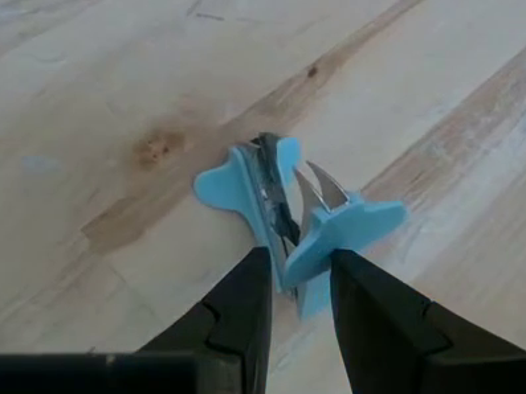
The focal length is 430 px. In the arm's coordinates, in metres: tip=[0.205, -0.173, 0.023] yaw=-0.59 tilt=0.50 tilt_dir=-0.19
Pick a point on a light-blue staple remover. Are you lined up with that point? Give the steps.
Light-blue staple remover: pixel (347, 222)
Going straight down, the gripper lands at: (297, 261)
Gap right in the image ~ 0.014 m
Gap up in the image ~ 0.009 m
Image right, in the arm's axes = (cos(yaw), sin(yaw)) = (cos(-0.59), sin(-0.59)) = (0.831, -0.556)
Image up, in the arm's axes = (-sin(yaw), cos(yaw)) = (0.556, 0.831)
Move = gap right * image right + gap up * image up = 0.014 * (0.831, -0.556) + 0.009 * (0.556, 0.831) = (0.017, 0.000) m
Target = tip + move = (0.205, -0.173) + (0.017, 0.000) = (0.222, -0.173) m
Distance to move = sqrt(0.017**2 + 0.000**2) = 0.017 m
Lined up (within 0.02 m)? 0.017 < 0.02, so yes
